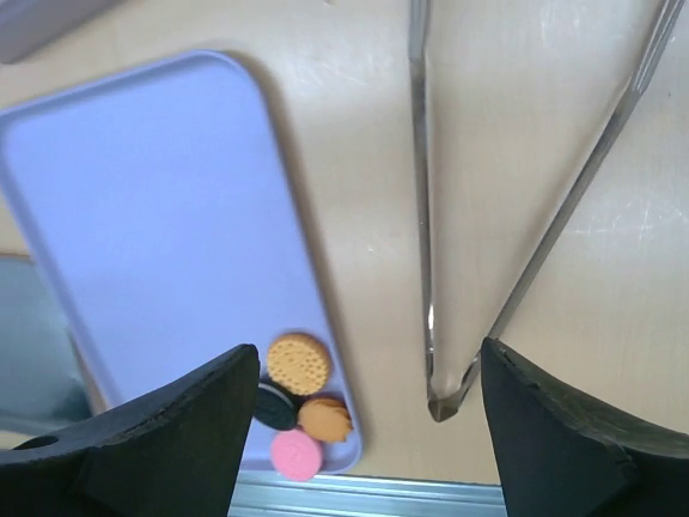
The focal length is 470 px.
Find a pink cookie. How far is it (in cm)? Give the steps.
Position in the image: (296, 454)
Opposite edges: (273, 440), (319, 471)
Size in the image = sqrt((319 - 273)^2 + (471 - 440)^2) = 55 px
True size: about 4.3 cm
Depth = focal length * true size / size in the image = 470 * 4.3 / 55 = 36.7 cm
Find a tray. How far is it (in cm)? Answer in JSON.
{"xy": [145, 184], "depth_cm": 31.7}
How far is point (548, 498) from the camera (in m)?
0.088
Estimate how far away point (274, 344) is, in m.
0.333
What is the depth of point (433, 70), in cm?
25.0
